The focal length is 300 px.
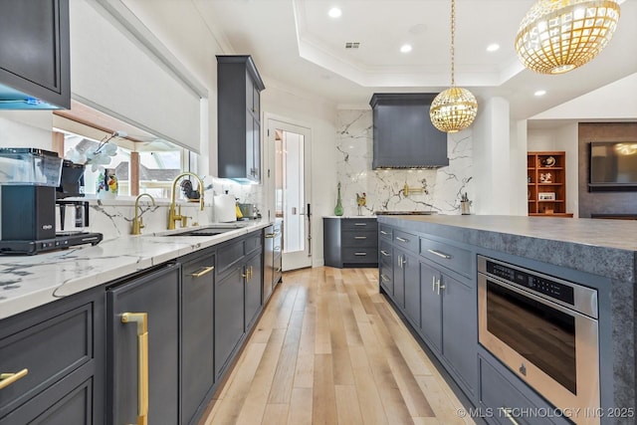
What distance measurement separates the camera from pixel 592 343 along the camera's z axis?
782 mm

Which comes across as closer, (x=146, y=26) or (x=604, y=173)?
(x=146, y=26)

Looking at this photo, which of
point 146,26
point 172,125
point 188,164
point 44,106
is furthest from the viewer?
point 188,164

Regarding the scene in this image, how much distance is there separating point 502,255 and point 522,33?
1.72 m

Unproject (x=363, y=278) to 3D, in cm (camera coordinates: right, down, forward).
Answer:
(67, 97, 449)

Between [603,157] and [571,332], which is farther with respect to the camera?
[603,157]

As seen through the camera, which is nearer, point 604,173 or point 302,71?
point 302,71

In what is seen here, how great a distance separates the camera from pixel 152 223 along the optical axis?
2.04 metres

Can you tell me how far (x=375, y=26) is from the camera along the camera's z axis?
148 inches

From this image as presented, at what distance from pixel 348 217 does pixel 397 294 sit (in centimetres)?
240

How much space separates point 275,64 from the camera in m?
4.20

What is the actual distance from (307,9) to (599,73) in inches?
163

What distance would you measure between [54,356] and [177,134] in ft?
7.58

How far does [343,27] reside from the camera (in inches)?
149

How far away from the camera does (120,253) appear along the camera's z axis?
107cm

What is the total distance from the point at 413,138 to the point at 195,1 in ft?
12.5

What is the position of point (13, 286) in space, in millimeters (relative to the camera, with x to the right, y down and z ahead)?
(-604, 146, 599)

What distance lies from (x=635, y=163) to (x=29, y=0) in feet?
33.2

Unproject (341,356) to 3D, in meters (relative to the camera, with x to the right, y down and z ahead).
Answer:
(0.16, 1.01, 2.12)

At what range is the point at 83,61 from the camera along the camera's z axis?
1.55 m

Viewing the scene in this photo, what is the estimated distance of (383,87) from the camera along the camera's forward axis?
495 centimetres

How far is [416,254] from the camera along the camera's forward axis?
2.26 m

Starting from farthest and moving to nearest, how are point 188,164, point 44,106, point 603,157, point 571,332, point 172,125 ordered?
point 603,157
point 188,164
point 172,125
point 44,106
point 571,332
